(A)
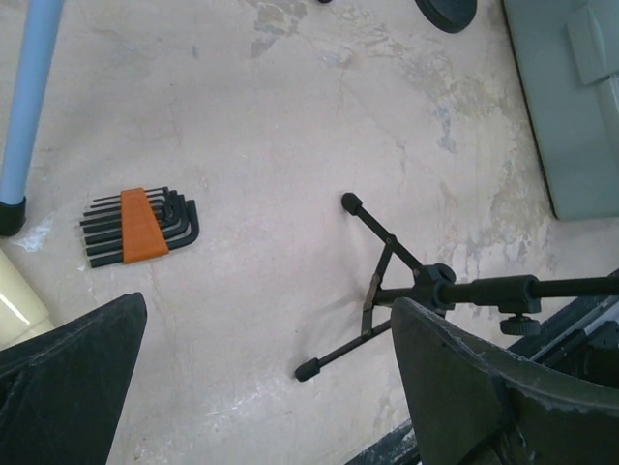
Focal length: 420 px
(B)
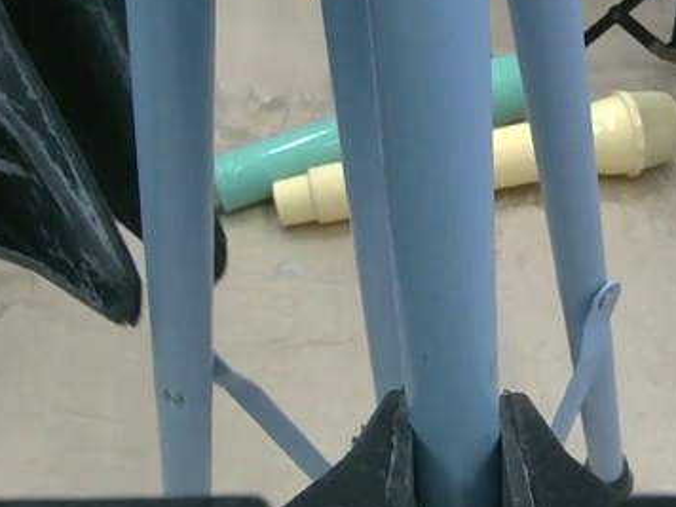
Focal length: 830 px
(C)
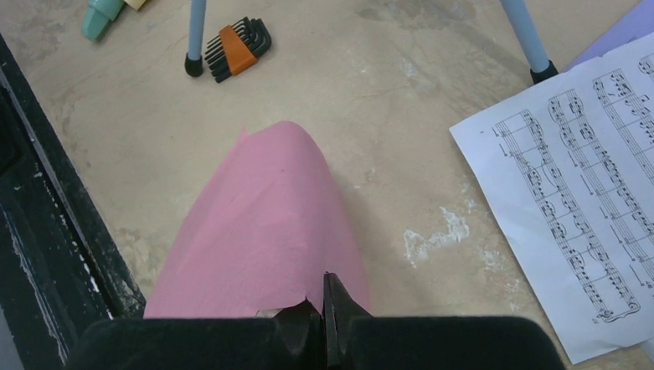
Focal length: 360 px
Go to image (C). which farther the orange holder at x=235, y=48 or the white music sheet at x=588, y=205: the orange holder
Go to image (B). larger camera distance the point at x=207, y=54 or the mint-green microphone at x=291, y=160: the mint-green microphone at x=291, y=160
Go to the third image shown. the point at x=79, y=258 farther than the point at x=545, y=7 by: 62 mm
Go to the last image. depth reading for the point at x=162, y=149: 411 mm
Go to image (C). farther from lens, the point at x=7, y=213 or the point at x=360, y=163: the point at x=7, y=213
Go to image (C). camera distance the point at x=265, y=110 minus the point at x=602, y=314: 121 mm
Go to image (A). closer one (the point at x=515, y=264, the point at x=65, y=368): the point at x=65, y=368
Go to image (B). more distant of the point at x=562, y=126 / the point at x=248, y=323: the point at x=248, y=323
